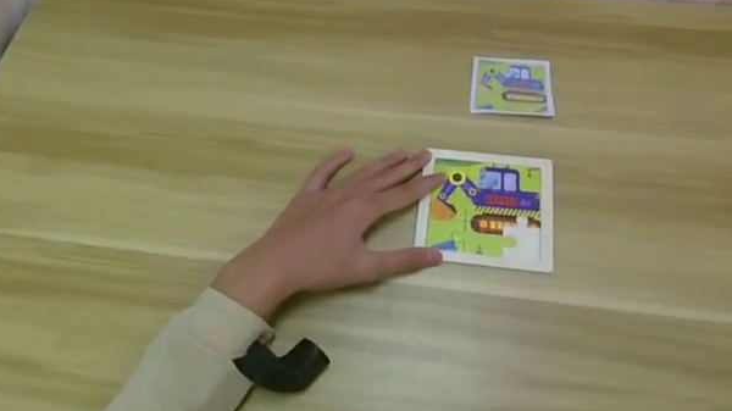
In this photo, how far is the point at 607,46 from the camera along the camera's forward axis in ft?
1.885

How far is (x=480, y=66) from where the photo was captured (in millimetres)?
572

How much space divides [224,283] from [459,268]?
0.179 m

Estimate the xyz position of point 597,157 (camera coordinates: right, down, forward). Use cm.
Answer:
(19.9, -4.6, 52.0)

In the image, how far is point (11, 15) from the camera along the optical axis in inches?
24.10

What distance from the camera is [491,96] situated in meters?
0.556

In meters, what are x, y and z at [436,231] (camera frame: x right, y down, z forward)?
(0.058, 0.023, 0.502)

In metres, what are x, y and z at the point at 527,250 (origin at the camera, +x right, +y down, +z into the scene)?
(0.128, 0.038, 0.491)

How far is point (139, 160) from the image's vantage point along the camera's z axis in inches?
21.14

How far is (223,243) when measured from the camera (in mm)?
510

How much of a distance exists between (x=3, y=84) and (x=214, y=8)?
21.6 centimetres

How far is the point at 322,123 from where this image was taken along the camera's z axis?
554mm

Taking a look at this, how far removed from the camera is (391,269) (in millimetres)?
469

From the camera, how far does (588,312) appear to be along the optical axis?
474 mm

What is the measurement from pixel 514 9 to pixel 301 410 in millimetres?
458
